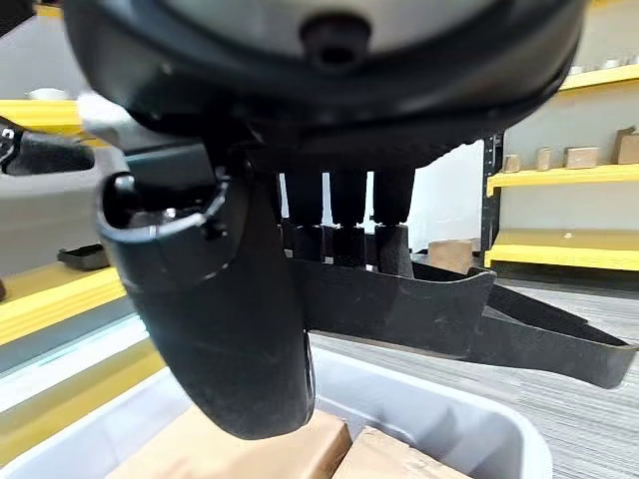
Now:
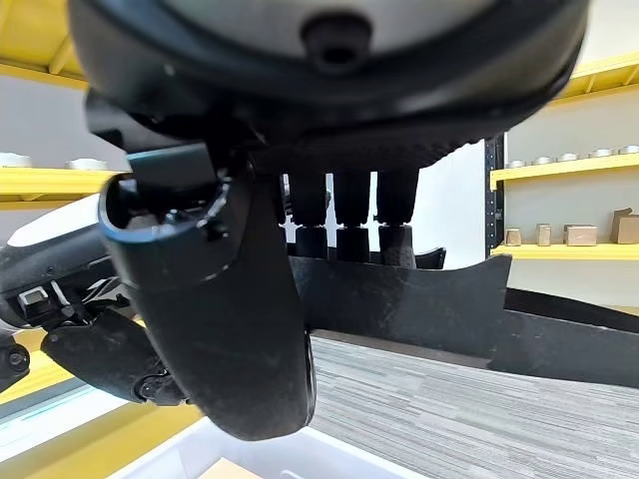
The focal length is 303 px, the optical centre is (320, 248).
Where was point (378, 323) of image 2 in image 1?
moved
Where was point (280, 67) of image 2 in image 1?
on the gripper
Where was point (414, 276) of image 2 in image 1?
moved
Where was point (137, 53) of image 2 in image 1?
on the gripper
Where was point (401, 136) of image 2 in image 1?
on the gripper
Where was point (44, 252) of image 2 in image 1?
out of view
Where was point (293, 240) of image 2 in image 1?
hidden
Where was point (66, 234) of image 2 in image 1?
out of view
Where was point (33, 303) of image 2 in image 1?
out of view
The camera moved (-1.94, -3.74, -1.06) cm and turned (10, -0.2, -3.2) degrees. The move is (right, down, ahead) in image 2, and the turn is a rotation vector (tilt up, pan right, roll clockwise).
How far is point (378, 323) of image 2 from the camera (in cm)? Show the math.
Match in image 1: it moved, so can't triangulate
Estimated depth: about 9.8 cm
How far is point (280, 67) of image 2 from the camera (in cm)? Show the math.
Match in image 1: it moves with the camera, so can't triangulate
Estimated depth: about 5.0 cm
